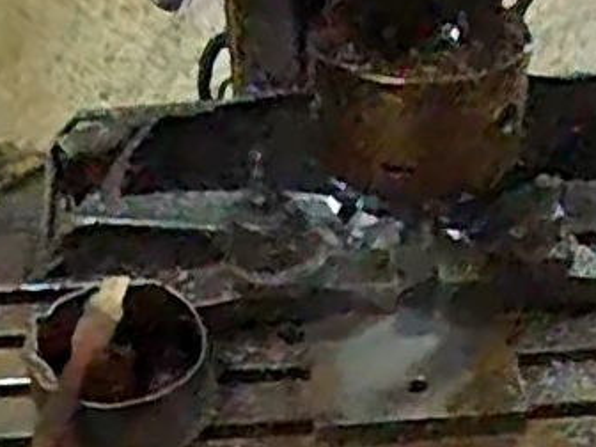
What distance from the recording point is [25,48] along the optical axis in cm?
186.2

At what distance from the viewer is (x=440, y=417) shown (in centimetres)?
60.9

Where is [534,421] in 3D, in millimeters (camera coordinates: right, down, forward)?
(143, 119, 611)

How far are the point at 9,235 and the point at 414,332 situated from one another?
1101 mm

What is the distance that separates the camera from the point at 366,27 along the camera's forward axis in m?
0.80

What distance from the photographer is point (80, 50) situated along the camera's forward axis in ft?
6.07

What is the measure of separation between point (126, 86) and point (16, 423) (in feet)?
4.25

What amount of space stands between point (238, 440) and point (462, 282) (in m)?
0.18

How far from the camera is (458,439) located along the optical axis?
0.60 meters

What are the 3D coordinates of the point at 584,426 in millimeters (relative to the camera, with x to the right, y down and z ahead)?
(174, 123, 611)

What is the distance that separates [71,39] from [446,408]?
54.21 inches

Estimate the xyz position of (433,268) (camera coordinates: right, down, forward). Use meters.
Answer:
(0.091, 0.031, 0.687)

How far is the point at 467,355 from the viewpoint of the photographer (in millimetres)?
641

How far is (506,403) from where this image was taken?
61.6 cm

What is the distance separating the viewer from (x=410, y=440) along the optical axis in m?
0.60

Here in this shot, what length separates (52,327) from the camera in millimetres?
627
